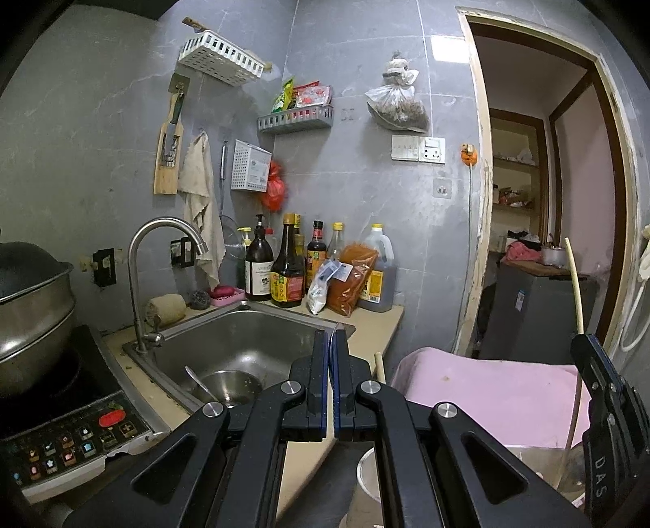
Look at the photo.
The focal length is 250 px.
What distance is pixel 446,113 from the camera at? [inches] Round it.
I'd estimate 24 in.
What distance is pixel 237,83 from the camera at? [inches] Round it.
I'd estimate 23 in.
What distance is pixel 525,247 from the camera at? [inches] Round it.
I'd estimate 54 in.
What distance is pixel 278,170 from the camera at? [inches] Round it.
I'd estimate 32 in.
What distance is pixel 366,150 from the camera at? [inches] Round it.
I'd estimate 29 in.
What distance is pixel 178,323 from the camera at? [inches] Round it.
I'd estimate 21 in.
